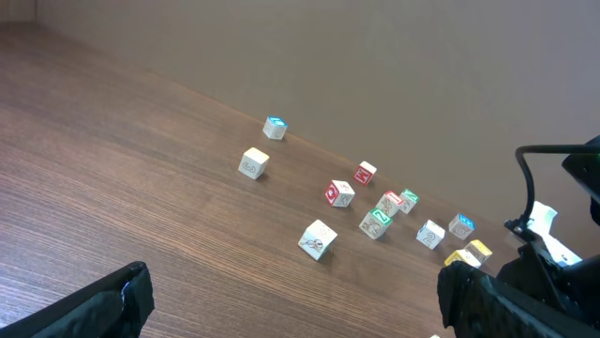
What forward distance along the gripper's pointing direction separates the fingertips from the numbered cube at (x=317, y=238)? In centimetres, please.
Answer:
It's 20.4cm.
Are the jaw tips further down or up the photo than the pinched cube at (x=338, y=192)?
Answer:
The jaw tips are further down in the photo.
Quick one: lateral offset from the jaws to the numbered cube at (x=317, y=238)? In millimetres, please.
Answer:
Just about 18mm right.
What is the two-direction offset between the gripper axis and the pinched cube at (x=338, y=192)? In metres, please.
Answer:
Move the gripper 0.056m right and 0.157m down.
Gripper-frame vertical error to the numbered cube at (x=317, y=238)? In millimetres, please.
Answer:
Go 150mm down.
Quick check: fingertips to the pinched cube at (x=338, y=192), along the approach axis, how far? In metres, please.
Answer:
Approximately 0.320m.
